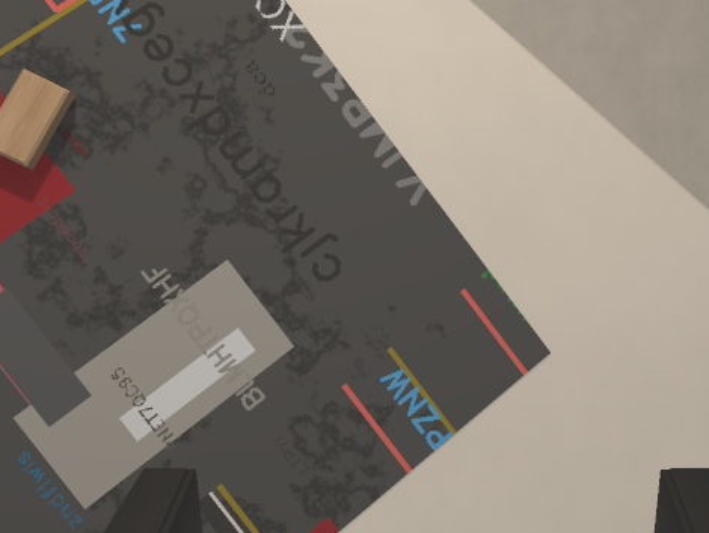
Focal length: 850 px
how far to strafe and how far to raise or lower to aim at point (598, 512)
In cm, please.
right 7.6, down 19.6
How far forward along the tool axis does the block at pixel (27, 120) sit relative to the gripper's fingertips, in cm? Number only.
25.5
Right or left: which way to slide the gripper toward point (471, 113)?
right
